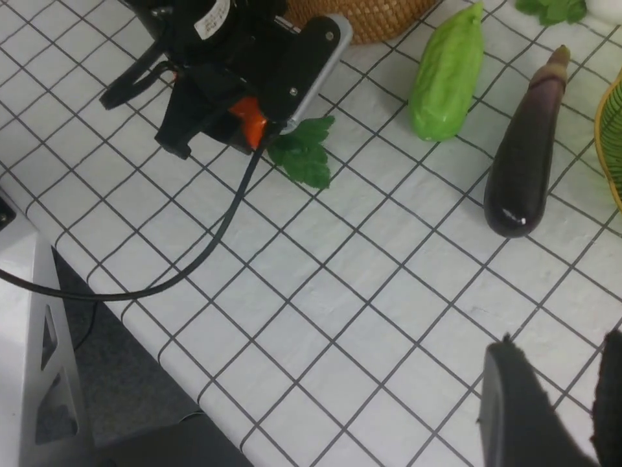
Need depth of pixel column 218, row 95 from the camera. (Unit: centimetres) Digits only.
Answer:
42.2
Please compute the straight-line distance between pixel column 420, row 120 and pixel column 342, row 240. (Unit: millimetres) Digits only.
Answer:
115
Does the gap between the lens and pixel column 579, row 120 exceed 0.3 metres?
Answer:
Yes.
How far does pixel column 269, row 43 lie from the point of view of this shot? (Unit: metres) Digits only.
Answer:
0.415
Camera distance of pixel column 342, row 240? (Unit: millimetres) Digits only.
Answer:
472
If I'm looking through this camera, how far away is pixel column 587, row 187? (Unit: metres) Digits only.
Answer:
0.454
